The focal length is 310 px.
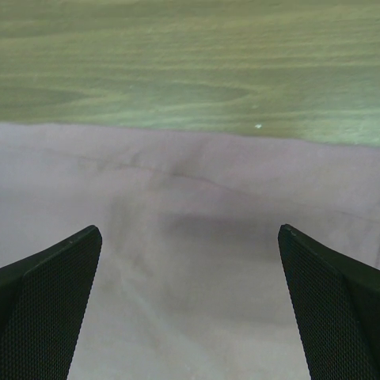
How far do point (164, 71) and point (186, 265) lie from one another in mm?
122

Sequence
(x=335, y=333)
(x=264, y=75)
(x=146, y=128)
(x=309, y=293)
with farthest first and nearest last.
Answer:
1. (x=146, y=128)
2. (x=264, y=75)
3. (x=309, y=293)
4. (x=335, y=333)

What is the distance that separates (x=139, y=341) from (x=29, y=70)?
0.661 ft

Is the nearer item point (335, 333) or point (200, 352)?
point (335, 333)

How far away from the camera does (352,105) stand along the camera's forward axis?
165 millimetres

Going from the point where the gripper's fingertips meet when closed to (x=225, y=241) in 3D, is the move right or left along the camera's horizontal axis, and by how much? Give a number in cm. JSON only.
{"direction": "right", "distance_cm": 2.3}

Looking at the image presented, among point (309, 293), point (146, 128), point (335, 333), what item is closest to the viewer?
point (335, 333)

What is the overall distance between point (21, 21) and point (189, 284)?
20.8 centimetres

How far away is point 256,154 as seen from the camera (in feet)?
0.595

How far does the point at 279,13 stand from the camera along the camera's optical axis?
0.556ft

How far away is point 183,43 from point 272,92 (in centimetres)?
6.1

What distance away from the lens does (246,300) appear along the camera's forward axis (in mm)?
194

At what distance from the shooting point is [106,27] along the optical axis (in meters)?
0.196

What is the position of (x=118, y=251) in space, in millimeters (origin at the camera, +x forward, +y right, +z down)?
(213, -49, 42)

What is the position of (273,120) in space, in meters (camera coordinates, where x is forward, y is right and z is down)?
(0.177, 0.048, -0.040)

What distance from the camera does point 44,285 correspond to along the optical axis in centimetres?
9.8

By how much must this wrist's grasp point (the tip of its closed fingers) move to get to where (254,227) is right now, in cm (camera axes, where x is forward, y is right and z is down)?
(3.8, 4.0, 0.2)

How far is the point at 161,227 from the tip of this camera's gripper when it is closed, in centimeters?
5.6

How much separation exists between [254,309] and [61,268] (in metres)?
0.129

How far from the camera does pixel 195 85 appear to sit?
0.186m

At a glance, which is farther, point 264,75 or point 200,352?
point 200,352

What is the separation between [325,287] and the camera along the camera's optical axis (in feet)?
0.305

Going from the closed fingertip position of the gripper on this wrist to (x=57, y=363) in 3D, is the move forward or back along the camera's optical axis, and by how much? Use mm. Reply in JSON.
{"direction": "back", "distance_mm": 43}

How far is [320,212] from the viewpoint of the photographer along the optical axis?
0.176m

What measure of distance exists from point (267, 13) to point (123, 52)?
89mm

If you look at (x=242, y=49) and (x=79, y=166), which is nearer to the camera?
(x=242, y=49)

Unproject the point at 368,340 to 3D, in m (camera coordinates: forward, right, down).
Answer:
(0.069, 0.041, 0.034)
